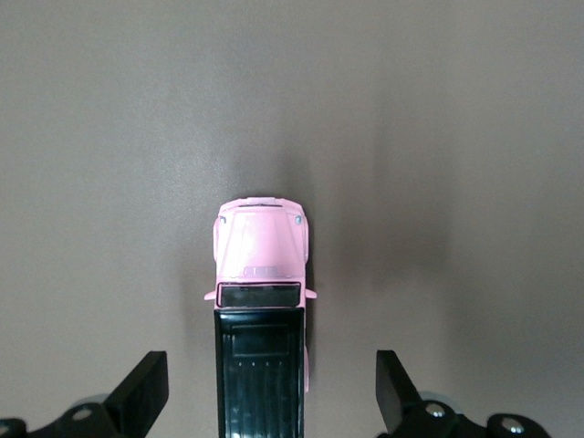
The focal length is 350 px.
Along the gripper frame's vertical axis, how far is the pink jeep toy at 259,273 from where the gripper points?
36 millimeters up

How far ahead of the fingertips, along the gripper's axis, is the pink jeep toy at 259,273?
16 millimeters

